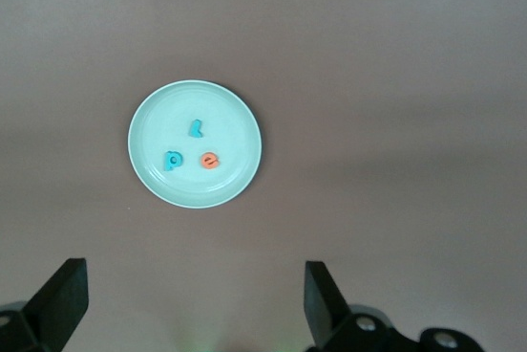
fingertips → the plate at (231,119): 40 cm
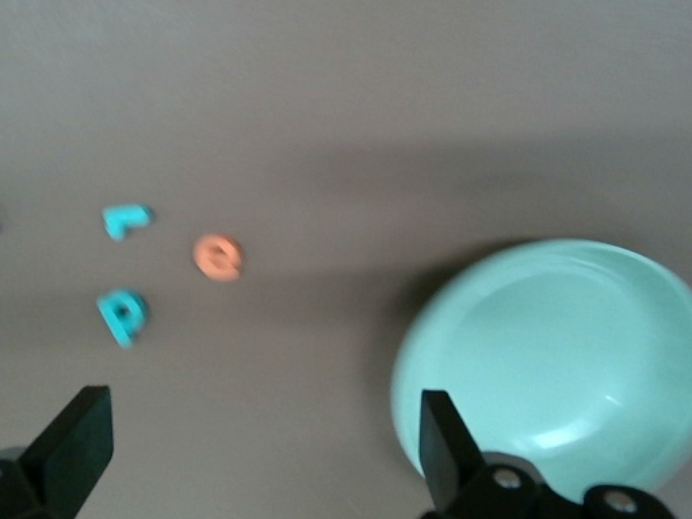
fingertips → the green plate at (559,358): 25 cm
